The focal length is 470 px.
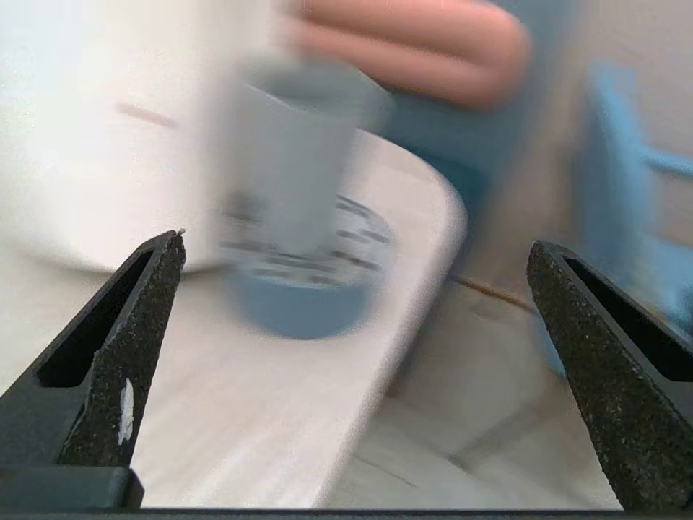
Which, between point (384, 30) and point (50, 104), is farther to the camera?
point (384, 30)

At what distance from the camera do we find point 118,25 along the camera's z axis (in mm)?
229

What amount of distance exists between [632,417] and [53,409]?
103 mm

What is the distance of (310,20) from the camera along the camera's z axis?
1.155 meters

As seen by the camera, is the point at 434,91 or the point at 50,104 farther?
the point at 434,91

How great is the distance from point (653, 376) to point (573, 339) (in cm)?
2.5

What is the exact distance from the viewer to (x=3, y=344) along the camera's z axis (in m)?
0.301

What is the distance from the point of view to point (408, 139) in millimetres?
1257

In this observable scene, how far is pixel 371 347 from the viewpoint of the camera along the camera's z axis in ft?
1.133

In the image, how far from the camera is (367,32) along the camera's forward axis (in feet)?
3.691

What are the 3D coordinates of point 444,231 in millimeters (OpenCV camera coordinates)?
(94, -28, 472)

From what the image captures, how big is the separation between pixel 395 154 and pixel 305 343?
321mm

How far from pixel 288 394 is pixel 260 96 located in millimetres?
184

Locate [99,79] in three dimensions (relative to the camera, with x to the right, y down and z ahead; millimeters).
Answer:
(-132, -97, 244)

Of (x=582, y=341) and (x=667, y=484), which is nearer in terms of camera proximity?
(x=667, y=484)

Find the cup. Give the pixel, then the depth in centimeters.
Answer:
(284, 159), 26.8 centimeters

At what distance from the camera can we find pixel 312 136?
256mm

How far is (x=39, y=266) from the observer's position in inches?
14.26
